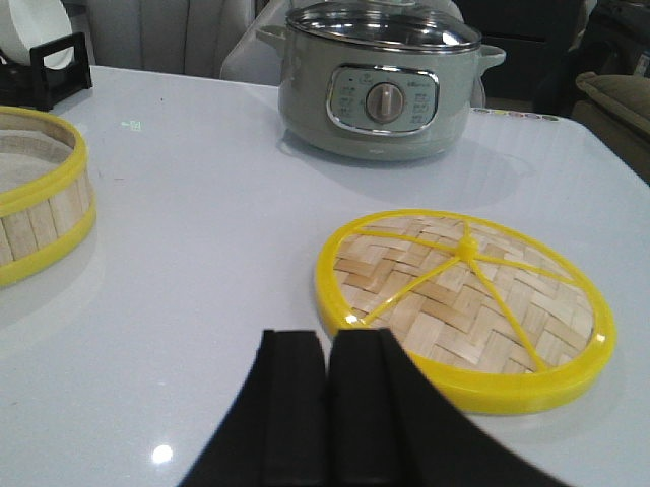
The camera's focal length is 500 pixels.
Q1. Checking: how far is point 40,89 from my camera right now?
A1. Roughly 64.1 cm

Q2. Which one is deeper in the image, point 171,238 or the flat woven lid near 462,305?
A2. Point 171,238

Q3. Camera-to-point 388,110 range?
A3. Roughly 53.7 cm

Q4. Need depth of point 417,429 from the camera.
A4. Roughly 7.7 cm

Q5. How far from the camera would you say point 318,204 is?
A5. Roughly 51.1 cm

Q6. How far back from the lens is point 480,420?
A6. Roughly 30.1 cm

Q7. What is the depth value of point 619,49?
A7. Roughly 163.4 cm

